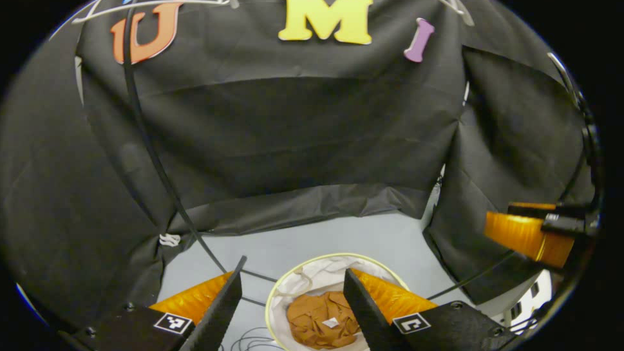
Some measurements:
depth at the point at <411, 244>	1087 mm.
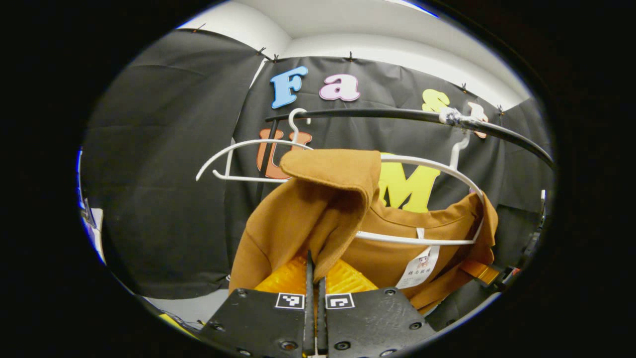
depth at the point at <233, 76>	690 mm.
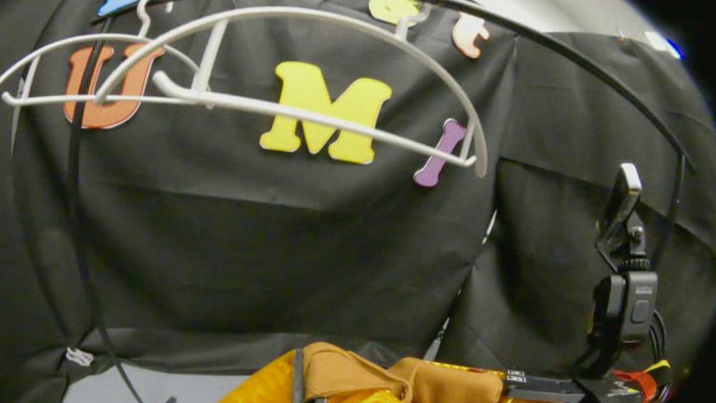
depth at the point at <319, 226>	797 mm.
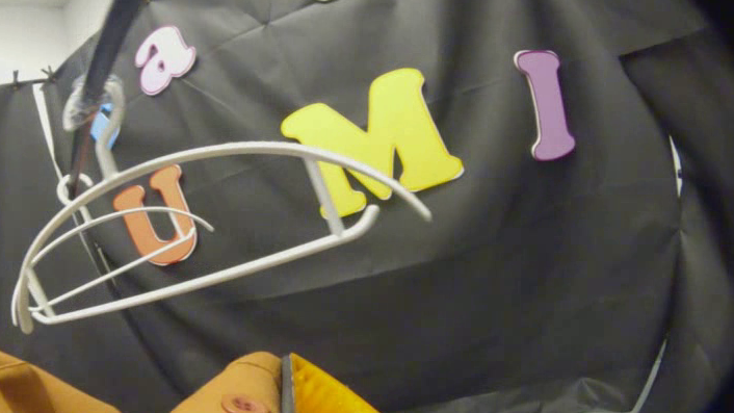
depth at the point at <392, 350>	814 mm.
